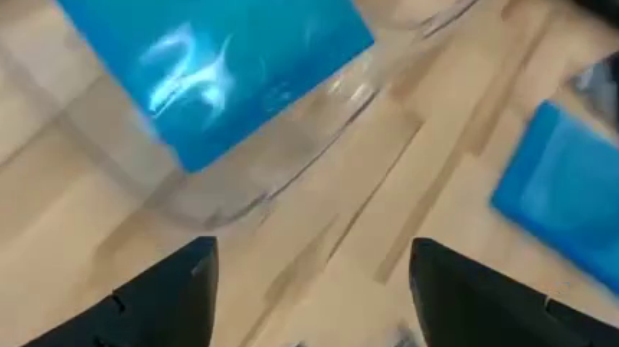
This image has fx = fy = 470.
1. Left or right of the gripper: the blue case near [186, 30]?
left
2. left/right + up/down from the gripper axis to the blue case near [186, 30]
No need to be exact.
left: 6 cm, then up: 4 cm
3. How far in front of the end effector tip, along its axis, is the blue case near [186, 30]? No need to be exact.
18 cm
